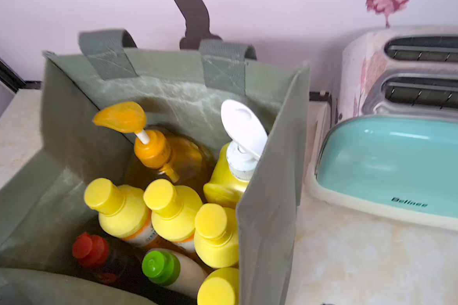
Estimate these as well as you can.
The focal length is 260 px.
[request] In this image, is the red cap narrower than 0.62 in? Answer in JSON.
[reply] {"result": false}
[request] what's the real distance the red cap near 90,246 to the big yellow bottle near 218,241
In inches, please. Answer in JSON.
[reply] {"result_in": 5.4}
[request] The red cap is how far from the camera in inches? Answer in JSON.
[reply] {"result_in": 10.4}
